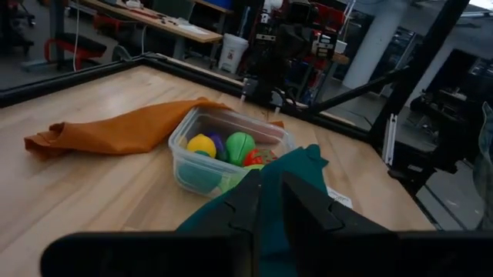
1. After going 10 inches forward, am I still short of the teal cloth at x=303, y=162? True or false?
False
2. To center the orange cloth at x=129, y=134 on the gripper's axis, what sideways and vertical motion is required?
Left: 7.6 inches and down: 2.5 inches
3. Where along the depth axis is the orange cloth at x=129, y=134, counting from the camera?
14.9 inches
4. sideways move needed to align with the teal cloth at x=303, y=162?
Right: 2.6 inches
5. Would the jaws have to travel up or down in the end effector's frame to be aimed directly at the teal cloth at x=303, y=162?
Down
